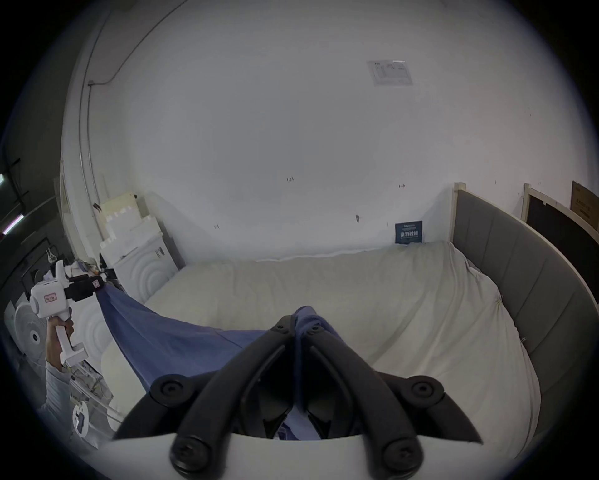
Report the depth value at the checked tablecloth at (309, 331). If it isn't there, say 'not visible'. not visible
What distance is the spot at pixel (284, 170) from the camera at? 37.5 inches
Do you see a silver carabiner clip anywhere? No
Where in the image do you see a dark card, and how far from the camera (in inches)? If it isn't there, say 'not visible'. (408, 231), 37.3 inches
